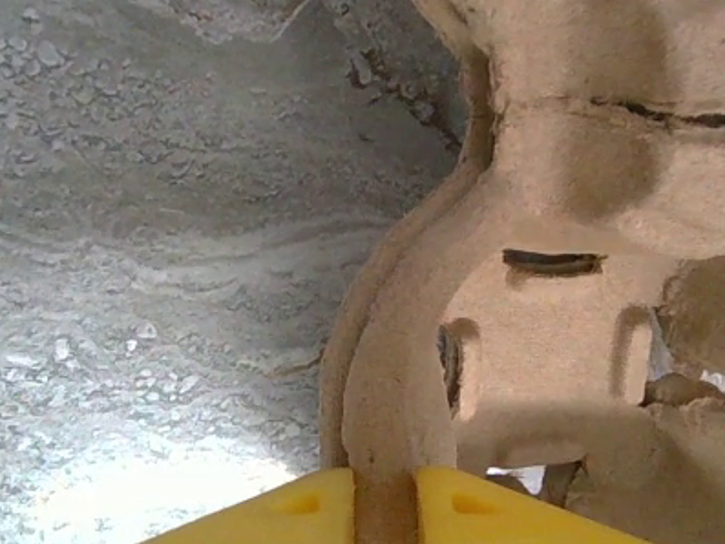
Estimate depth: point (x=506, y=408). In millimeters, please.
The depth is 144 millimeters.
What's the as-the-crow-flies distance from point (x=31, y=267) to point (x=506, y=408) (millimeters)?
They're about 91 millimeters apart.
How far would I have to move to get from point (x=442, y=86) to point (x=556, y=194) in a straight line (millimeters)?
roughly 41 millimeters
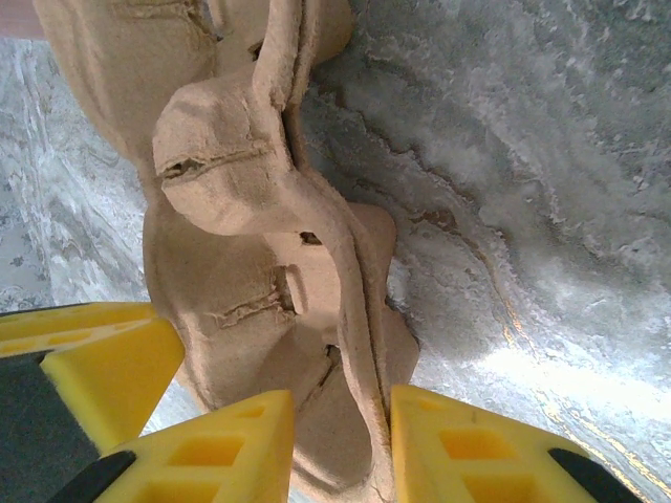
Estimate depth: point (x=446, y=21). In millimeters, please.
The depth is 104 millimeters.
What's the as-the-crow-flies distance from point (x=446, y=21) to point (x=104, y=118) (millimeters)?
They're about 98 millimeters apart.
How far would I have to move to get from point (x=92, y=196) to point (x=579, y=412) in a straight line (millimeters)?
roughly 320 millimeters
